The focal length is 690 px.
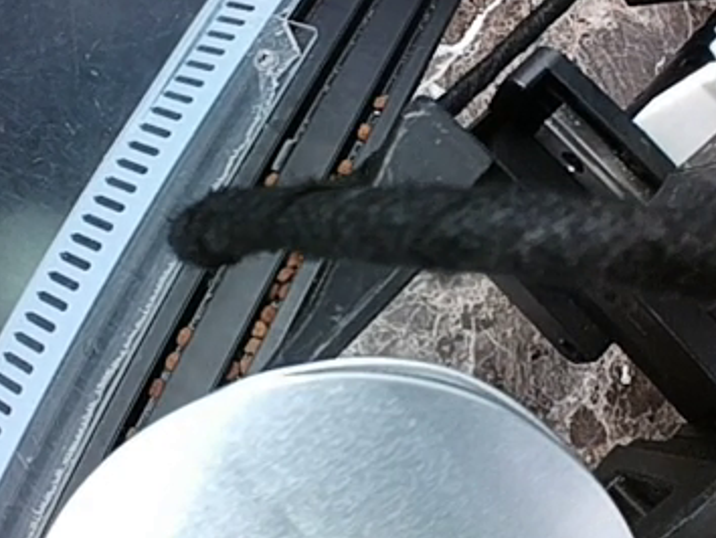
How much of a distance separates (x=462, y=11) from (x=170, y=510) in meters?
0.33

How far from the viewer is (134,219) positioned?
1.029 ft

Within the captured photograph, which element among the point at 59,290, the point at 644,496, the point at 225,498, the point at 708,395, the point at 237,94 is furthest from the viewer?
the point at 237,94

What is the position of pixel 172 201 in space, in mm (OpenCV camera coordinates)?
(-87, -32, 316)

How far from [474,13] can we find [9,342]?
287mm

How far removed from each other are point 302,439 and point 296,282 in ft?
0.73

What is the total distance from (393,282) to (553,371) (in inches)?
6.67

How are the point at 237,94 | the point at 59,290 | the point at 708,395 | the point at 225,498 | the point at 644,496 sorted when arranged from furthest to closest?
the point at 237,94, the point at 59,290, the point at 644,496, the point at 708,395, the point at 225,498

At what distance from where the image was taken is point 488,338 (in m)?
0.28

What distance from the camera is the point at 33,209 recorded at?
0.32 metres

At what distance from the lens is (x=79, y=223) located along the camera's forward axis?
0.32 m

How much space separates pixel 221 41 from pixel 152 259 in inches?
4.95

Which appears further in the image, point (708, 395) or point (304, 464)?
point (708, 395)

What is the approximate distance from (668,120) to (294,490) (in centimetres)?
9.8

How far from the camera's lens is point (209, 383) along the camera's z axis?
11.23 inches

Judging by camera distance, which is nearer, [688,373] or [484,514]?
[484,514]

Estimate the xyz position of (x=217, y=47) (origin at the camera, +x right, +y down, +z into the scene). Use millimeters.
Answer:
(-74, -117, 347)

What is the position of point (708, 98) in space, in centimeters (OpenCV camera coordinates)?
(6.1, -2.9, 10.7)

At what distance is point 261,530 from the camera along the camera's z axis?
0.08 metres

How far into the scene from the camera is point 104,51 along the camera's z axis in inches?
13.88

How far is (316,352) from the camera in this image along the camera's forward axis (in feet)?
0.44

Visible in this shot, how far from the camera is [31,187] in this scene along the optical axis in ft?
1.06
